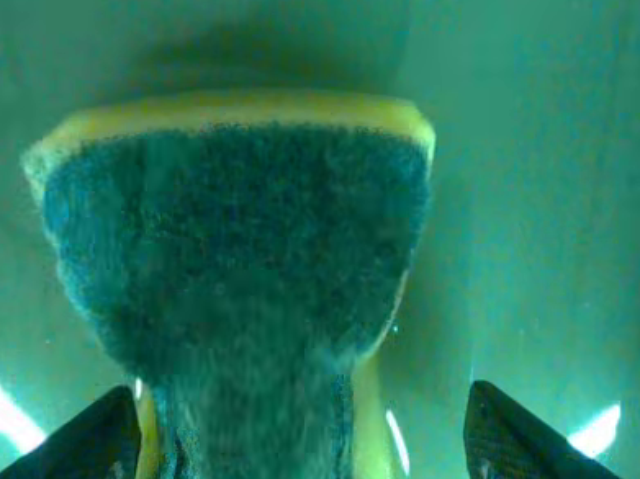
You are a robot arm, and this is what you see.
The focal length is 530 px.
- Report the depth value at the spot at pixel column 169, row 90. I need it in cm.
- 8.5 cm
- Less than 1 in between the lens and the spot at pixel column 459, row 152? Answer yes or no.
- no
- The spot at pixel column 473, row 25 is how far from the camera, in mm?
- 82 mm
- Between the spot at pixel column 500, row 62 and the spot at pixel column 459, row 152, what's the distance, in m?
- 0.015 m
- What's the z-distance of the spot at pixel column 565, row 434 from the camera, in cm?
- 10.7 cm
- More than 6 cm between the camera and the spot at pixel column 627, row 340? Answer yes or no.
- yes
